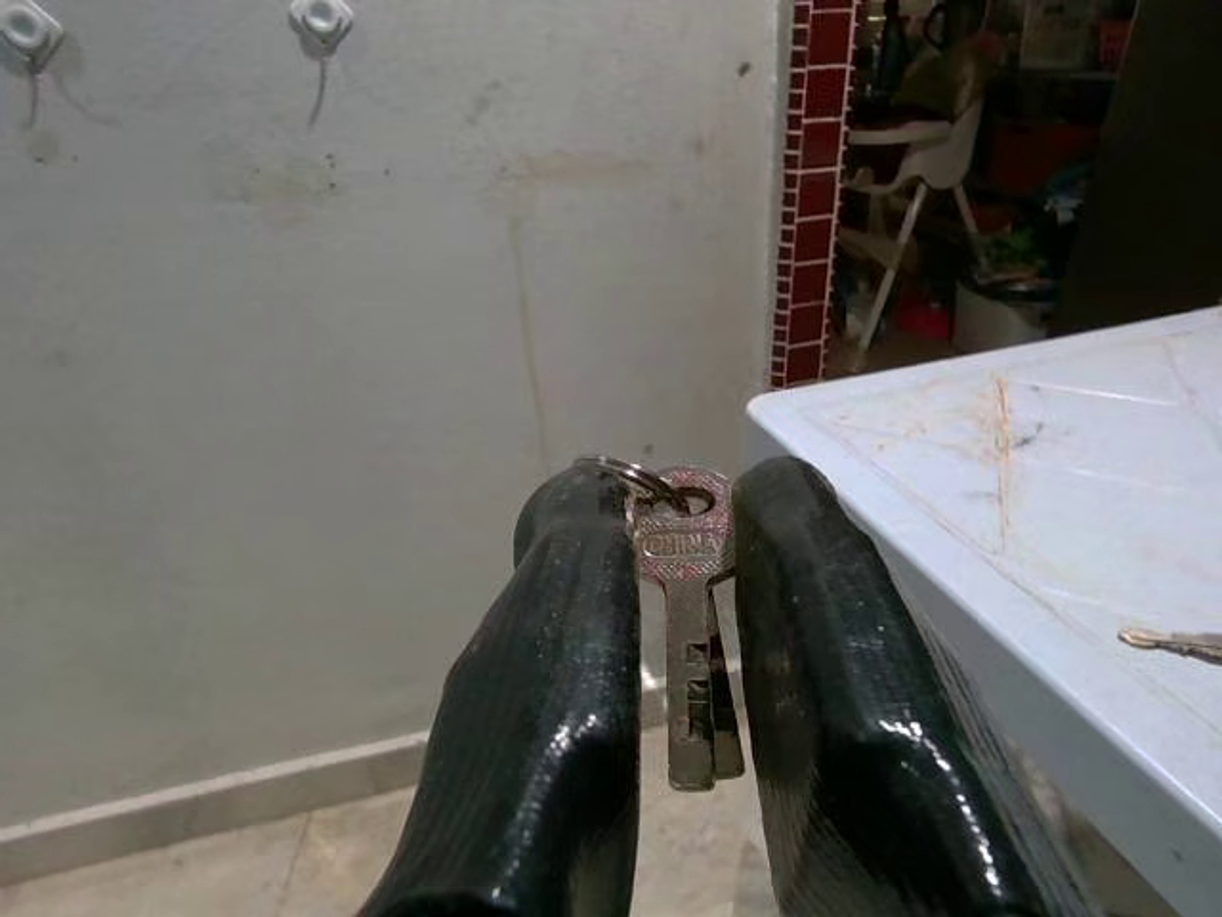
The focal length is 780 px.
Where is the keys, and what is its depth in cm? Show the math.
Location: (686, 631)
Edge pixels: (678, 468), (693, 789)
Size in the image = √((693 − 678)² + (789 − 468)²) = 321 px
Real size ≈ 4.1 cm
Distance from the camera = focal length × real size ÷ size in the image = 780 × 4.1 ÷ 321 = 10.0 cm
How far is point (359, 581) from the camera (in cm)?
95.5
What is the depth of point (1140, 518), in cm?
37.5
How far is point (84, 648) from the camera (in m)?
0.91
